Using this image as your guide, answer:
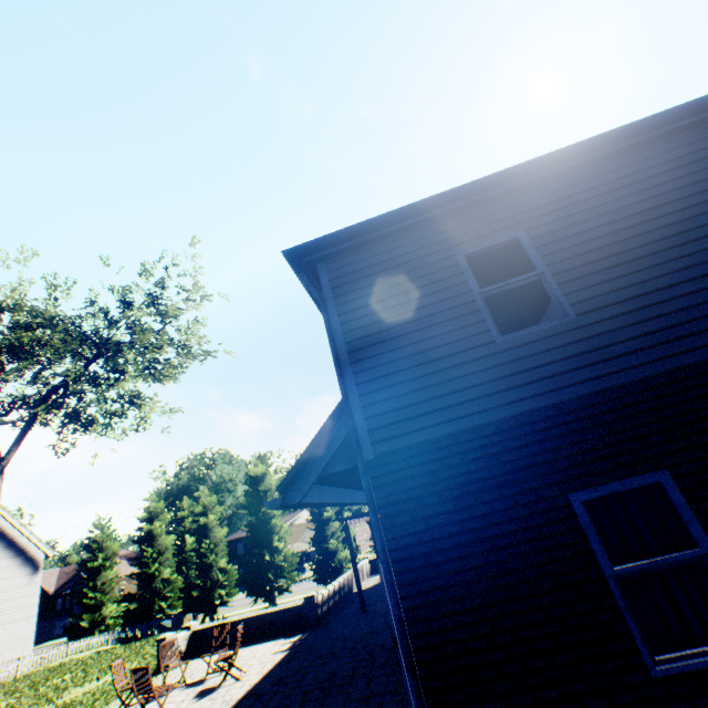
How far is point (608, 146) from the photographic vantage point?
5109 mm

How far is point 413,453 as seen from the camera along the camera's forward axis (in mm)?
4418

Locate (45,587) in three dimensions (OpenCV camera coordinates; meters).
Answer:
(-53.47, 40.61, 61.44)

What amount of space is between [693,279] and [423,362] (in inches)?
137

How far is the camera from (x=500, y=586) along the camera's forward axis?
371cm

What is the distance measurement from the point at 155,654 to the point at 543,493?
18853 millimetres

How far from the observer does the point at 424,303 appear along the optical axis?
516 cm

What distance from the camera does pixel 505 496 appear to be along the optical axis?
13.2 ft

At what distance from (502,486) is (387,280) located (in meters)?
3.22

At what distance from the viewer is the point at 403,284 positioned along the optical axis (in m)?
5.36

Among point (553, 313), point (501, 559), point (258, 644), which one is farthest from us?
point (258, 644)

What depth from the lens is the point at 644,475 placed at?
3.78m

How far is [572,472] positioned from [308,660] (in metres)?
9.24

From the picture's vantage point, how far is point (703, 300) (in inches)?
170

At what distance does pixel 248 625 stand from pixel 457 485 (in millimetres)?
13271

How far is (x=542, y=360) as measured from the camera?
4.48m

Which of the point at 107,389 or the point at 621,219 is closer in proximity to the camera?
the point at 621,219

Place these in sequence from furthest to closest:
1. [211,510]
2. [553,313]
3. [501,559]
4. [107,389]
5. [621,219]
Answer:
[211,510]
[107,389]
[553,313]
[621,219]
[501,559]

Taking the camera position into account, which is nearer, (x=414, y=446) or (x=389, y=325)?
(x=414, y=446)

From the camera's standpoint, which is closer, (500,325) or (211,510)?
(500,325)

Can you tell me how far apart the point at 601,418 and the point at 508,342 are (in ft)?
4.42

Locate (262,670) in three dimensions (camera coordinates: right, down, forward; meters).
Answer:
(-2.42, 8.39, 9.38)

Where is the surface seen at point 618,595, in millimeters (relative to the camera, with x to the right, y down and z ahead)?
(2592, 2365, 3463)
